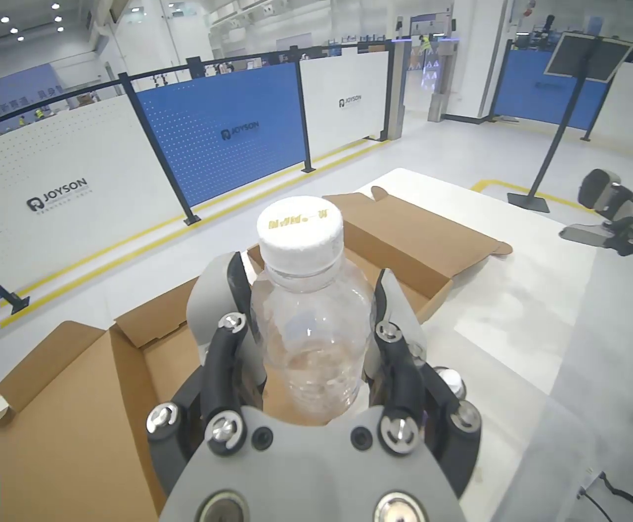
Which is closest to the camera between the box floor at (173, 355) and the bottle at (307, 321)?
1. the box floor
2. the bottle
2.
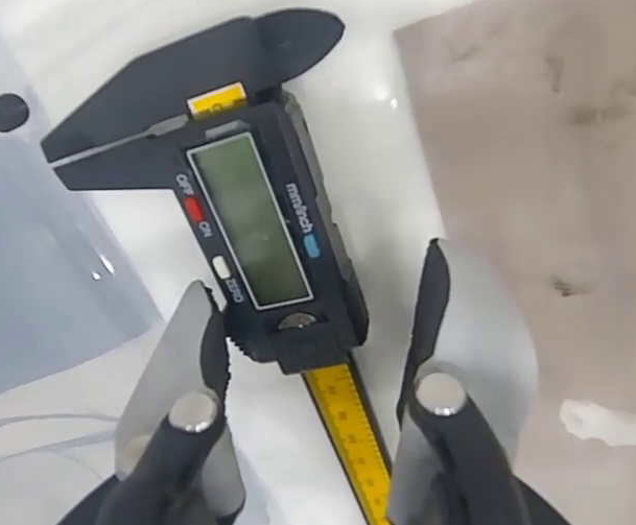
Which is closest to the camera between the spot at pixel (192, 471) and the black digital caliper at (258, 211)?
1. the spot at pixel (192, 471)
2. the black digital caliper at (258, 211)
1.
